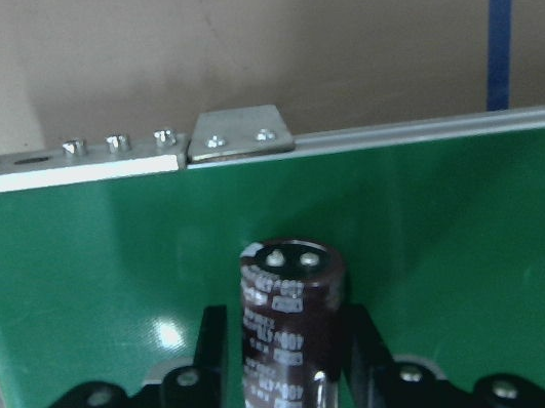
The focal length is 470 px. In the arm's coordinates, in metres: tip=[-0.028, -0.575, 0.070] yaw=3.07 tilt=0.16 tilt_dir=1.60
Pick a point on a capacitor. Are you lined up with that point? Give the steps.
Capacitor: at (292, 317)
Where the gripper would land: (282, 333)
Error right in the image: about -0.001 m
Error up in the image: about 0.022 m
Image right, in the arm's axes = (cos(yaw), sin(yaw)) = (cos(3.07), sin(3.07)) = (-0.997, 0.072)
Image up, in the arm's axes = (-sin(yaw), cos(yaw)) = (-0.072, -0.997)
Move = error right * image right + error up * image up = -0.001 * (-0.997, 0.072) + 0.022 * (-0.072, -0.997) = (-0.001, -0.022) m
Goal = tip + move = (-0.028, -0.575) + (-0.001, -0.022) = (-0.029, -0.597) m
Distance to move = sqrt((-0.001)^2 + (-0.022)^2) = 0.022 m
Lined up (within 0.02 m)? 0.022 >= 0.02, so no
